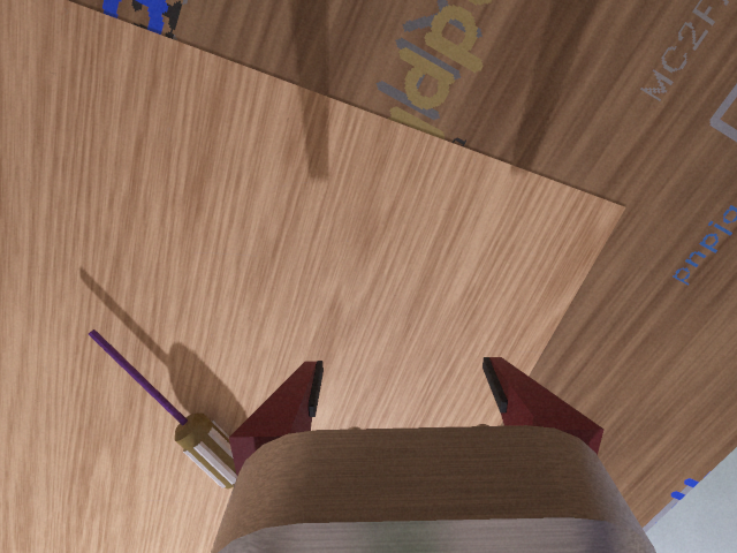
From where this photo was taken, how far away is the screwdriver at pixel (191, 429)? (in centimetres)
20.8

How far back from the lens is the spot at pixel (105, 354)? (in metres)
0.209

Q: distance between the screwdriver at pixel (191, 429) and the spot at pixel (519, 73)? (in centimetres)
21.7

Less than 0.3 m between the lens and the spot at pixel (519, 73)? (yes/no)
yes

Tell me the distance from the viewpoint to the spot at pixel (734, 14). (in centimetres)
15.2

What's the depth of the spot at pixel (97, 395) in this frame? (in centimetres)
21.9

